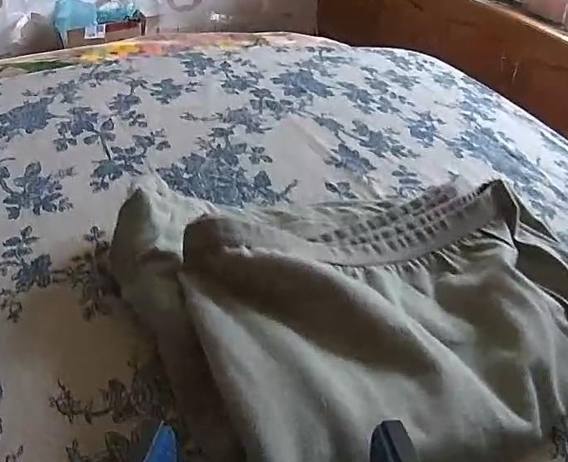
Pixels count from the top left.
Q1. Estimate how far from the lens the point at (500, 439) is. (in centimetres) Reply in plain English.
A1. Estimated at 14.8 centimetres.

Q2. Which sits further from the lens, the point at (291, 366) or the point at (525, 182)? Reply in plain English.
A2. The farther one is the point at (525, 182).

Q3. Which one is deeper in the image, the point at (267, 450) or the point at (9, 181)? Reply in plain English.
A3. The point at (9, 181) is the more distant one.

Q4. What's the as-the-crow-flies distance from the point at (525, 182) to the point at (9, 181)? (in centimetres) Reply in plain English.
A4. Roughly 34.1 centimetres in a straight line.

